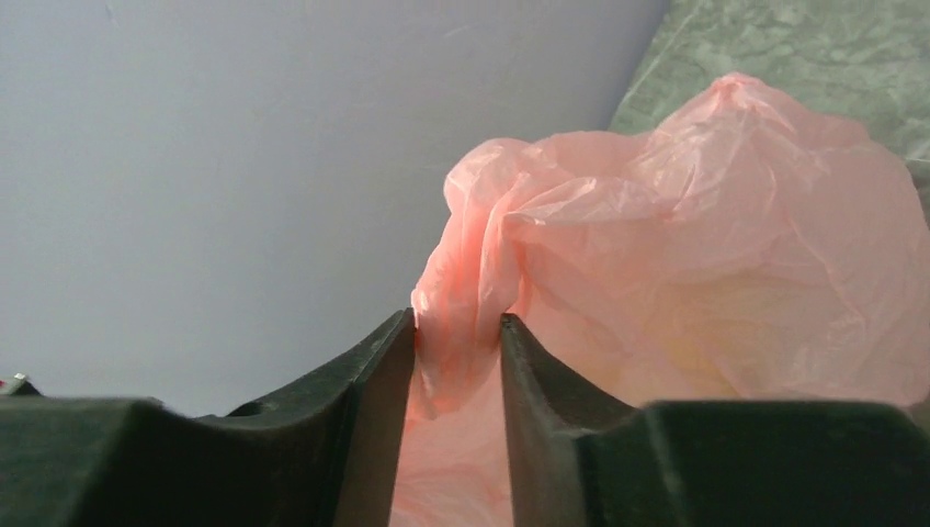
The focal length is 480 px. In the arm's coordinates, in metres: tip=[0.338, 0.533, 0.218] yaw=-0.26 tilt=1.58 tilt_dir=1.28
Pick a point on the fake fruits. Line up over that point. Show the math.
Fake fruits: at (692, 331)
Where the gripper would land: (722, 382)
Offset right in the picture ≈ 0.008 m (as if seen from straight overhead; perspective puts the point's pixel left of the landing spot)
Offset up in the picture ≈ 0.014 m
Picture right, in the arm's axes = (cos(yaw), sin(yaw)) = (cos(-0.26), sin(-0.26)) = (0.966, -0.257)
Picture up, in the arm's axes = (-sin(yaw), cos(yaw)) = (0.257, 0.966)
Move = offset right × picture right + offset up × picture up = 0.008 × (0.966, -0.257) + 0.014 × (0.257, 0.966) = (0.011, 0.011) m
Goal = tip + move = (0.338, 0.533) + (0.011, 0.011) = (0.349, 0.544) m
Distance to move = √(0.011² + 0.011²) = 0.016 m
Lined up already (within 0.02 m)? 0.016 < 0.02, so yes
